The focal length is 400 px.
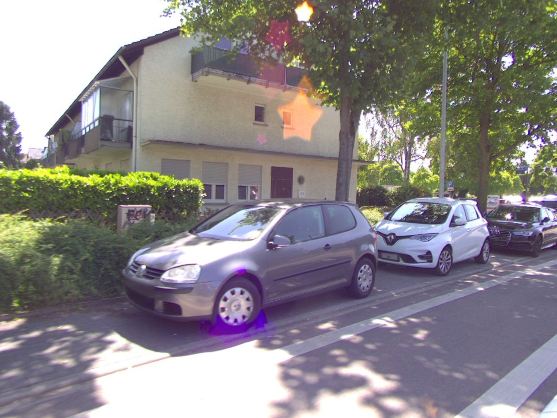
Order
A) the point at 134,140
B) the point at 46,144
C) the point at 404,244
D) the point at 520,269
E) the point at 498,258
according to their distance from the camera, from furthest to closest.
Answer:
1. the point at 46,144
2. the point at 134,140
3. the point at 498,258
4. the point at 520,269
5. the point at 404,244

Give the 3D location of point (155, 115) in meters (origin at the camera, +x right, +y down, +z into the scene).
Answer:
(-4.85, -3.56, 15.31)

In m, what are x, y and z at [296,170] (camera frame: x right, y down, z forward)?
(0.84, -1.84, 19.58)

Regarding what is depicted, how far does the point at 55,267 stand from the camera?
5304mm

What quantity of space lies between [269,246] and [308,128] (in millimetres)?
15760

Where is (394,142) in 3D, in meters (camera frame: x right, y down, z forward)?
(7.76, -4.33, 27.54)

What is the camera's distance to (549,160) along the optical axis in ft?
132

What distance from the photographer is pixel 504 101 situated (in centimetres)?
1793

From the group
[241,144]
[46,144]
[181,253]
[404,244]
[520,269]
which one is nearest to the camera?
[181,253]

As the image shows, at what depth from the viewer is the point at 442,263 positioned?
8461mm

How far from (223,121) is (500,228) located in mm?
10959

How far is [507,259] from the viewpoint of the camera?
11.1m

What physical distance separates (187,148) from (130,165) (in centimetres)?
259

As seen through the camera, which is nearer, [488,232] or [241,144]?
[488,232]

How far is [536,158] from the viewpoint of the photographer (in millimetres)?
44093

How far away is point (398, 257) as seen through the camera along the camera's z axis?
846 centimetres

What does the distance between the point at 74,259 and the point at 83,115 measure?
14162mm

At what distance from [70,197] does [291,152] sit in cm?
1186

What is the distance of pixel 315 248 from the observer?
17.7ft

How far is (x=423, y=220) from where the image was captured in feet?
29.3

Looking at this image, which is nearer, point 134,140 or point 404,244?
point 404,244

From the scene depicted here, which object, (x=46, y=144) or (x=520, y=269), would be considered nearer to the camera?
(x=520, y=269)

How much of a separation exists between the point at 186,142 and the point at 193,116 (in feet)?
3.60
